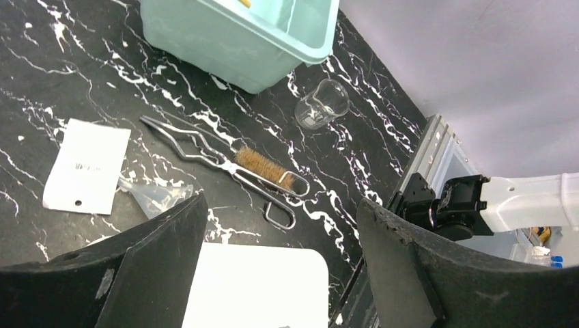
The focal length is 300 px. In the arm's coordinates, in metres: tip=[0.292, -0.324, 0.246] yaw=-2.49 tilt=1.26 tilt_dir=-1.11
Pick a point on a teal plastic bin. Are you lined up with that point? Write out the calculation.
Teal plastic bin: at (246, 44)
Where the gripper would land if lowered straight down: (177, 237)
Gap right in the picture ≈ 0.024 m
Gap up in the picture ≈ 0.195 m
Picture right, in the arm's axes = (cos(yaw), sin(yaw)) = (cos(-2.49), sin(-2.49)) = (-0.795, -0.606)
Picture up, in the arm's axes = (-sin(yaw), cos(yaw)) = (0.606, -0.795)
Move = gap right × picture right + gap up × picture up = 0.024 × (-0.795, -0.606) + 0.195 × (0.606, -0.795) = (0.099, -0.170) m
Goal = tip + move = (0.292, -0.324) + (0.099, -0.170) = (0.391, -0.494) m
Length of the move = √(0.099² + (-0.170)²) = 0.197 m
Lined up (within 0.02 m)? 0.197 ≥ 0.02, so no
